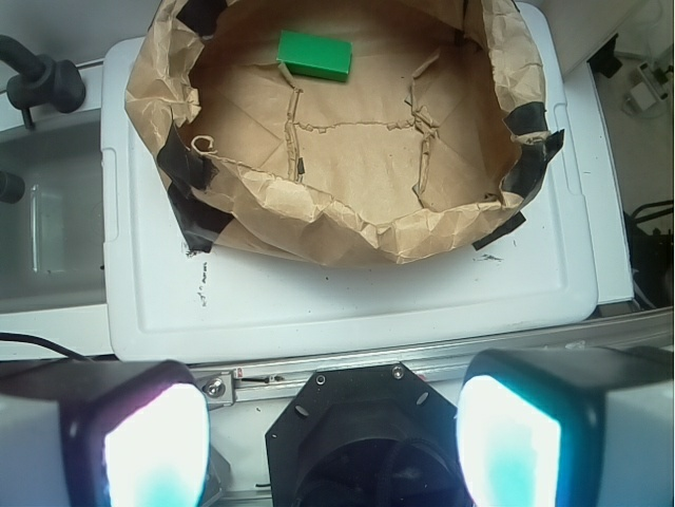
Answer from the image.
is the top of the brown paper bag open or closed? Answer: the top of the bag is wide open.
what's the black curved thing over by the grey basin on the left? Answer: looks like a tap
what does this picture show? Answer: a gripper's view down into a crumpled brown paper bag with black tape on its rim and a green block inside, sitting on a white plastic surface next to a grey sink.
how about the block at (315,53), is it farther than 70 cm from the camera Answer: no
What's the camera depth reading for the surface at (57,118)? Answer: Roughly 30.3 cm.
